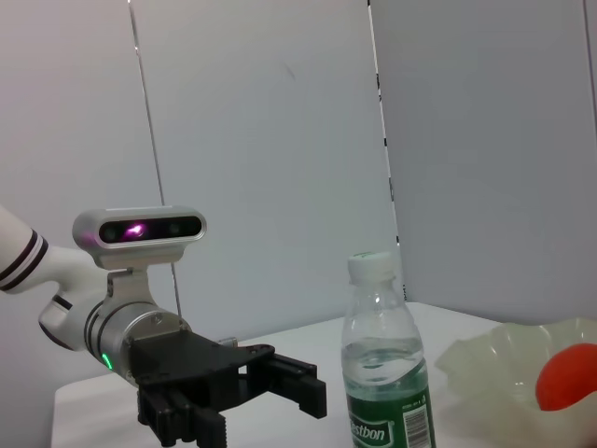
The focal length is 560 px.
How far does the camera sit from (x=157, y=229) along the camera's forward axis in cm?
40.8

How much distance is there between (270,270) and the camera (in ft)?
3.058

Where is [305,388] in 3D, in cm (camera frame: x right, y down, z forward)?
(0.0, 9.8, 34.0)

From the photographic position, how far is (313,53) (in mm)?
952

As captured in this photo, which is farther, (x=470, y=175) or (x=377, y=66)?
(x=377, y=66)

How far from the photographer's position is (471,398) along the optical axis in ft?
1.540

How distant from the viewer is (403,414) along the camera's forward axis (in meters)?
0.378

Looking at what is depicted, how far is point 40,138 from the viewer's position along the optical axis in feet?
2.569

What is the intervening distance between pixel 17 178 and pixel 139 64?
0.769 ft

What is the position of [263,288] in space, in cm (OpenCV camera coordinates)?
(-6.8, 10.4, 92.8)

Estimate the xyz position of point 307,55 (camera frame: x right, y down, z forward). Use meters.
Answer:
(0.004, -0.284, 0.947)

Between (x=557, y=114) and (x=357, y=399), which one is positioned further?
(x=557, y=114)

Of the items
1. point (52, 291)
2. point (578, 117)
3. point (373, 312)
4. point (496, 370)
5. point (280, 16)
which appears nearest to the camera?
point (373, 312)

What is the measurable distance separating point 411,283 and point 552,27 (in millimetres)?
489

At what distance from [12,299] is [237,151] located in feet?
1.259

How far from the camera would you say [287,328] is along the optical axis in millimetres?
946

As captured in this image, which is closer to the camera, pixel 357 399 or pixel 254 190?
pixel 357 399

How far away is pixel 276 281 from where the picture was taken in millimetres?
937

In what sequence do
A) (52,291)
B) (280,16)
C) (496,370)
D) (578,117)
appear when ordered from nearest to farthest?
(496,370)
(578,117)
(52,291)
(280,16)

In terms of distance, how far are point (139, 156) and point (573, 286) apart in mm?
622

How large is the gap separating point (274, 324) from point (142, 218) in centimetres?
56.6

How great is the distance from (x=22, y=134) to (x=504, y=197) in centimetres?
66.8

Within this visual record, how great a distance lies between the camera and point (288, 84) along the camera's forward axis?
935 mm
